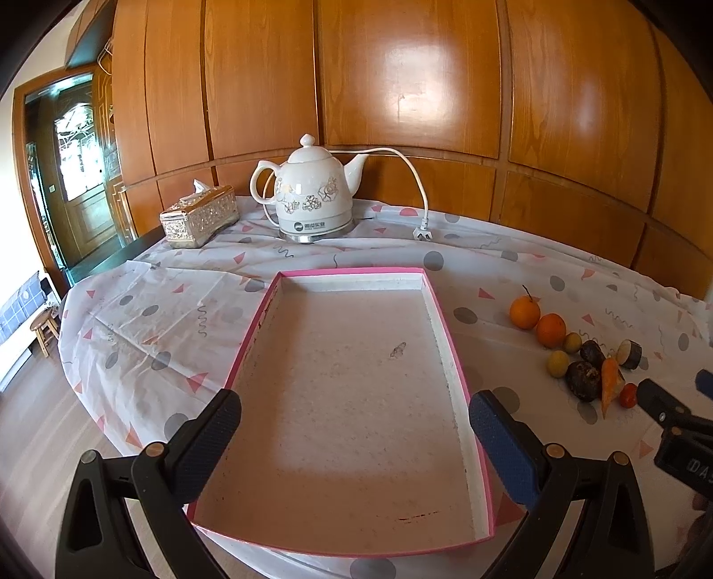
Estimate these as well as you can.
> What's the depth to the point at (260,408) (centimetres)? Number only.
21
> What's the depth to the point at (194,256) (centimetres)? Number only.
48
> What's the depth to the point at (293,462) (centimetres)? Number only.
18
> What's the depth to the point at (474,239) (centimetres)? Number only.
47
> What's the depth to the point at (260,449) (centimetres)? Number only.
18
> What's the depth to the point at (551,144) (centimetres)? Number only.
35
> how far away is the point at (362,255) from the camera in this shot
Measure in centimetres. Number only.
39
> Between the point at (194,256) and the point at (260,408), how far is it (centimetres)? Number only.
41
